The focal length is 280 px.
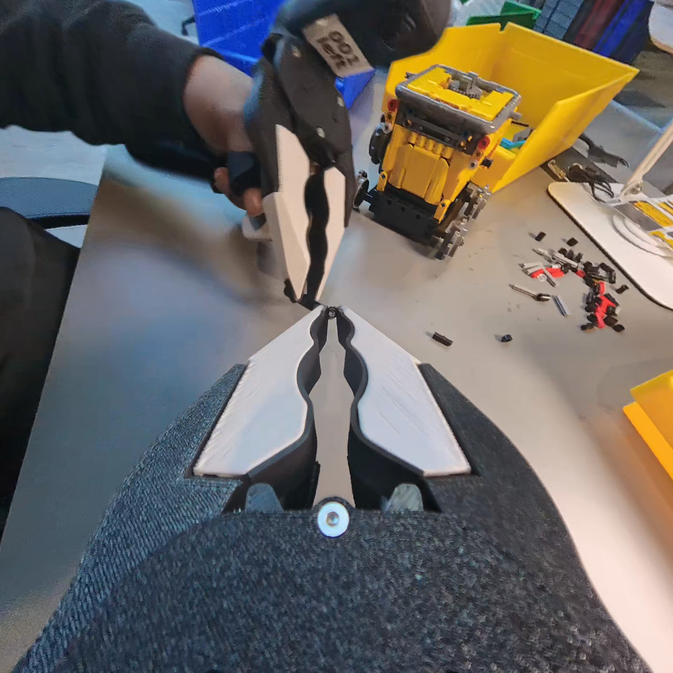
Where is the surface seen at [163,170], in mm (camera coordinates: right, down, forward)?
(-188, -181, 308)

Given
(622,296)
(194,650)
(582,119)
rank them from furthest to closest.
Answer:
(582,119) > (622,296) > (194,650)

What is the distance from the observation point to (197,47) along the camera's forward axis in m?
0.197

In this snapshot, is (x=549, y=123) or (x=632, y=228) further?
(x=632, y=228)

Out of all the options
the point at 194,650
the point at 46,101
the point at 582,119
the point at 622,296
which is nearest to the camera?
the point at 194,650

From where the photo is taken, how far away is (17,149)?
123.4 centimetres

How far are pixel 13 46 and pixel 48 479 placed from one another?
29.2 cm

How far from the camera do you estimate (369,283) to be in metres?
0.258

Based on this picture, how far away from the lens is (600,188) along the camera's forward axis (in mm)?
392

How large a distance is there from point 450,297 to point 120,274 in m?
0.283

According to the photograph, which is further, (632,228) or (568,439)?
(632,228)

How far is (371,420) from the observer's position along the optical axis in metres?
0.076

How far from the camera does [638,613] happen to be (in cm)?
15.2

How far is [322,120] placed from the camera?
19.0cm

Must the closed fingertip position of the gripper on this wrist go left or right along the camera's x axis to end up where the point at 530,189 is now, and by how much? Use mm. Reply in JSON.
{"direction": "right", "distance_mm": 267}

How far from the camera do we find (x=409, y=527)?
0.050 metres

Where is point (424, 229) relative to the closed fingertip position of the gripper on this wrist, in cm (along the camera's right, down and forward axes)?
(8.7, -9.2, 12.6)

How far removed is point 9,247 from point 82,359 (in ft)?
0.283

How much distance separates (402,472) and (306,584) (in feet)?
0.099

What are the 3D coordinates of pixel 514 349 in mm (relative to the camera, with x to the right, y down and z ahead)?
(150, 11, 238)

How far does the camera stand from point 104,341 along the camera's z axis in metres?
0.196

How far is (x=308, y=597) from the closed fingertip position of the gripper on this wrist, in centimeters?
12.3

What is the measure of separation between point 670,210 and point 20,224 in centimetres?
73.0

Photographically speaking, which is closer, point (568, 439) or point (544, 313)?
point (568, 439)

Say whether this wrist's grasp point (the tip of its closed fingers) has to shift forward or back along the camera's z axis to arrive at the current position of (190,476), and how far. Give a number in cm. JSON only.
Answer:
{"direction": "back", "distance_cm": 9.0}

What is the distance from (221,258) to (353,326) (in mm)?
186

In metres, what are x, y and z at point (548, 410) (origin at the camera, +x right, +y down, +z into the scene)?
(0.159, 0.056, 0.212)
